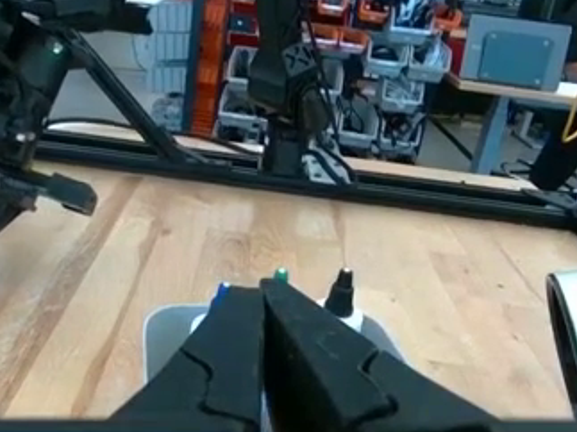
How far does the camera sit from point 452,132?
3.537 metres

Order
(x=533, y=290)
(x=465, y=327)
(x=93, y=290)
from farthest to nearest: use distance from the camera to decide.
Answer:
(x=533, y=290), (x=465, y=327), (x=93, y=290)

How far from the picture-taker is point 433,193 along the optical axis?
0.769 metres

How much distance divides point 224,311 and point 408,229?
2.039 ft

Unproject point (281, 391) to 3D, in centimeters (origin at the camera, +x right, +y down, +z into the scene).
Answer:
(-0.1, 2.6, 8.7)

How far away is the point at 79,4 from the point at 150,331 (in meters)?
0.277

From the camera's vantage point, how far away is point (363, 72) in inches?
88.37

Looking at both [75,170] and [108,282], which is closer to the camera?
[108,282]

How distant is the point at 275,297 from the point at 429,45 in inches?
88.41

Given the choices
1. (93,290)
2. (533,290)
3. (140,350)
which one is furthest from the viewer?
(533,290)

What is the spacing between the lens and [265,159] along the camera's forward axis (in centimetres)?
74.2

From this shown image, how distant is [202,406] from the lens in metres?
0.061

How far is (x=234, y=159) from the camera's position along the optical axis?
30.71 inches

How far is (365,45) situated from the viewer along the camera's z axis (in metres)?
2.219

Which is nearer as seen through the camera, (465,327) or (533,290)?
(465,327)

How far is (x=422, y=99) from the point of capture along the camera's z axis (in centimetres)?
225.6

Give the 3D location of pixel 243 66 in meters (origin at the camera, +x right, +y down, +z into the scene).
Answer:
(-0.192, -0.626, 2.419)

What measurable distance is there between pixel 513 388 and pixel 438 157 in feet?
9.480

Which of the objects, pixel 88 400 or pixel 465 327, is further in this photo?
pixel 465 327

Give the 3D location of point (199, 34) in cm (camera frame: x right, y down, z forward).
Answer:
(-39.7, -80.3, 252.1)

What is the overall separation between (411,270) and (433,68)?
171.5 centimetres

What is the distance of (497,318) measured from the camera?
54.2 cm

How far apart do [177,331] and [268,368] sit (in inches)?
9.35
